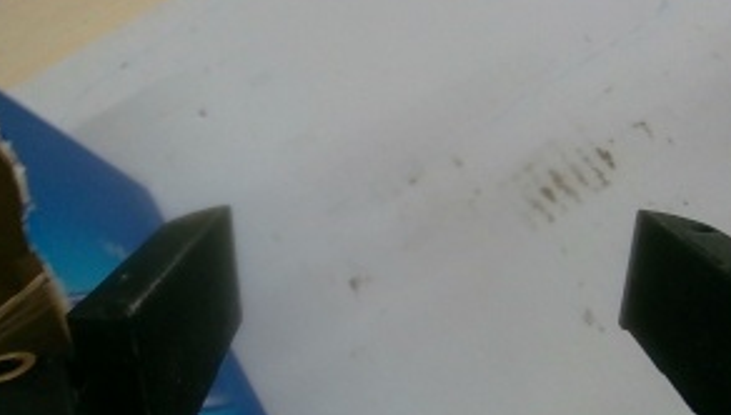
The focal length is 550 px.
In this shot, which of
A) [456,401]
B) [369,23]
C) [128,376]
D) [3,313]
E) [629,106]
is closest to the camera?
[128,376]

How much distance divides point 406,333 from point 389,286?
3.1 centimetres

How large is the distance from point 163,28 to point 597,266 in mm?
332

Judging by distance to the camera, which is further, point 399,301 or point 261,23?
point 261,23

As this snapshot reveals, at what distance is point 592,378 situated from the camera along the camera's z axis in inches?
12.39

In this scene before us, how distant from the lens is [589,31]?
367 millimetres

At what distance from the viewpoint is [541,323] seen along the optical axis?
1.062 ft

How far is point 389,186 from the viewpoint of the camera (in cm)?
35.0

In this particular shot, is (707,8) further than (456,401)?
Yes

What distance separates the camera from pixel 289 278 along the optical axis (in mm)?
340

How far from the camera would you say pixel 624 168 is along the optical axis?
1.125 ft

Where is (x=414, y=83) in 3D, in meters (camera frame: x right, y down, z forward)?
(0.033, -0.083, 0.366)

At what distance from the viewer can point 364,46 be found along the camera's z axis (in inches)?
14.75

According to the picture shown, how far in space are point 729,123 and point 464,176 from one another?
0.176m

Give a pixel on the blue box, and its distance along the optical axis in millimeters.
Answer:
(116, 228), 259 millimeters

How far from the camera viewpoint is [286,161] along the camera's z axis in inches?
14.12

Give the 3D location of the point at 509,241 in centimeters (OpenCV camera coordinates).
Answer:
(9.0, 2.1, 33.7)

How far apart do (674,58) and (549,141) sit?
0.104m
